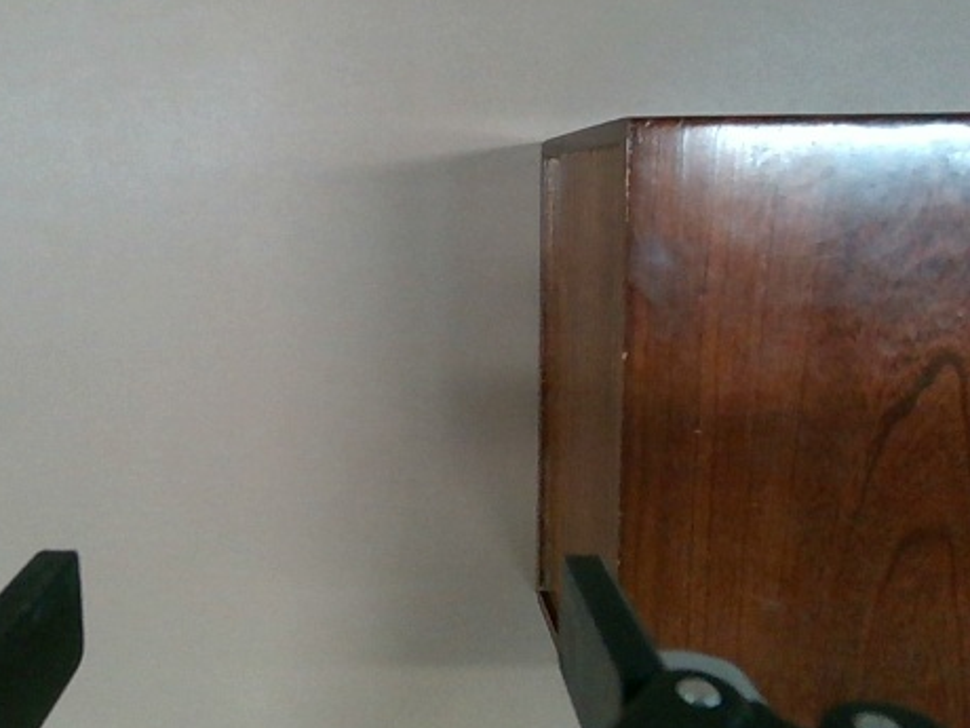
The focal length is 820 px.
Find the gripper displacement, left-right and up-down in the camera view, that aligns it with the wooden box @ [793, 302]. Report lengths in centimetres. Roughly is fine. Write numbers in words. Right: twenty-one centimetres / up: four centimetres
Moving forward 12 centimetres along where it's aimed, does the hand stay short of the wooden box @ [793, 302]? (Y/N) Y
